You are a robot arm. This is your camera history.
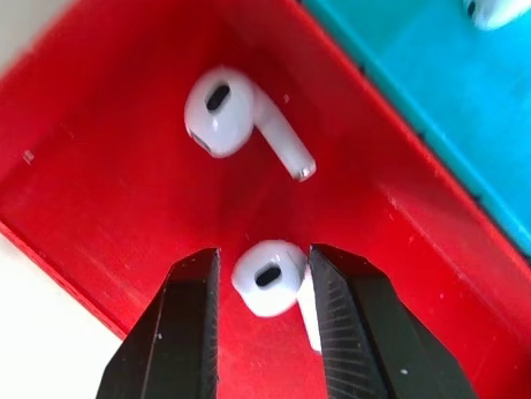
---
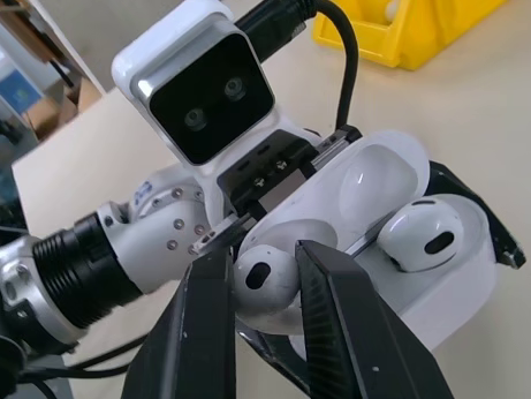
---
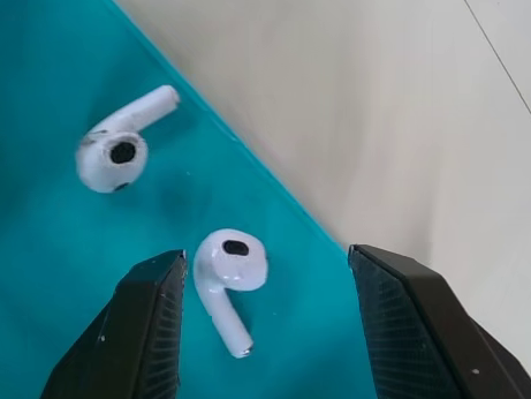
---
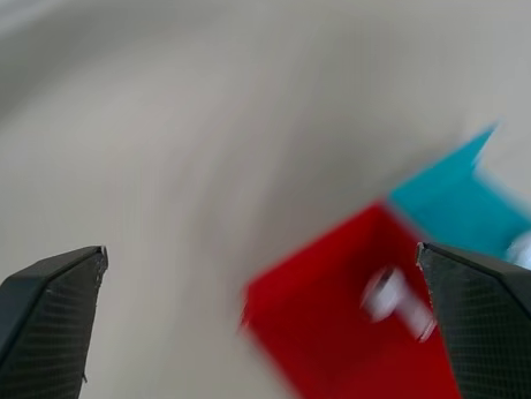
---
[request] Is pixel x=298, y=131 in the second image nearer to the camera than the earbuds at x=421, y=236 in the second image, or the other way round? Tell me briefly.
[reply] The earbuds at x=421, y=236 in the second image, it seems.
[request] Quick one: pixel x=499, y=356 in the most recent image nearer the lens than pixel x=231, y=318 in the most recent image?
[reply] Yes
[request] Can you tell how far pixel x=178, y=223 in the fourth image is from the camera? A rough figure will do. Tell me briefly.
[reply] 0.22 meters from the camera.
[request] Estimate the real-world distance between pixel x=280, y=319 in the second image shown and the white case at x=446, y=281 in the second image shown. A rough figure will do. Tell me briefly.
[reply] Somewhere around 0.04 meters.
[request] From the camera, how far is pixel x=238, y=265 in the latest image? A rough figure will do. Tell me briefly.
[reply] Pixel x=238, y=265 in the latest image sits about 0.21 meters away.
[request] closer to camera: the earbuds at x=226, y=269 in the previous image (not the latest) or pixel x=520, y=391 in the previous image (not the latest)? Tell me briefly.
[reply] Pixel x=520, y=391 in the previous image (not the latest) is closer to the camera.
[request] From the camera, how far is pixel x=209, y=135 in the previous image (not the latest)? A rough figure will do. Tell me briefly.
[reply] Its depth is about 0.15 meters.
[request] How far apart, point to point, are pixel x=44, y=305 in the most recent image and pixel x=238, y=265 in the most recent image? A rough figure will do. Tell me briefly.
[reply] About 0.14 meters apart.
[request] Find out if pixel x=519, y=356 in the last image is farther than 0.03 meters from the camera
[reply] Yes
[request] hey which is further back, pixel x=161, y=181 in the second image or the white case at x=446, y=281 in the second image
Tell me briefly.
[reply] Pixel x=161, y=181 in the second image is the more distant one.
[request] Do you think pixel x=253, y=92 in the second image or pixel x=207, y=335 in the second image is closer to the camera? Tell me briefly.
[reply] Pixel x=207, y=335 in the second image, I think.
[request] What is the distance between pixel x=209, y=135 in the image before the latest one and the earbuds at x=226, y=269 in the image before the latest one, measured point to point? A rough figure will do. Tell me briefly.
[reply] The distance is about 0.05 meters.
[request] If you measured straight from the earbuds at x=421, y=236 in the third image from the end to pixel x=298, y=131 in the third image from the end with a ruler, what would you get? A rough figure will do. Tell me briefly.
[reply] 0.09 meters or so.
